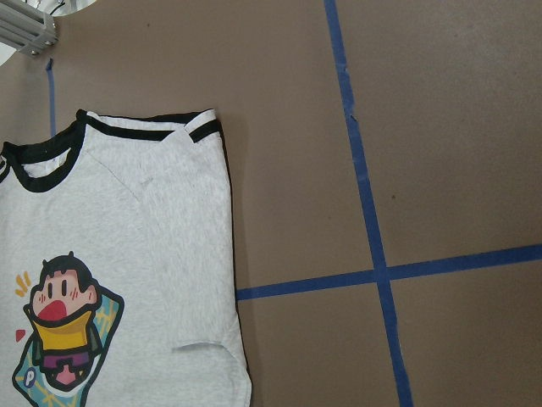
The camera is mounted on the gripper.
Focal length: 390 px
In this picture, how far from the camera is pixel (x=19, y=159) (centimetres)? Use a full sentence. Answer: Relative to the camera, pixel (x=19, y=159) sits at a depth of 55.3cm.
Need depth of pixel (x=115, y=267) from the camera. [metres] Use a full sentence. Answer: The range from the camera to pixel (x=115, y=267) is 0.442m.
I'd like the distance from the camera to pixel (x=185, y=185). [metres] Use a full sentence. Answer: Relative to the camera, pixel (x=185, y=185) sits at a depth of 0.403m.
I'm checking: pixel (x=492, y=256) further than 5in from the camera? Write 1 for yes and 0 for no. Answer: 1
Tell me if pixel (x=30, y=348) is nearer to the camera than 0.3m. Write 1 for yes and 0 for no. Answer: 0
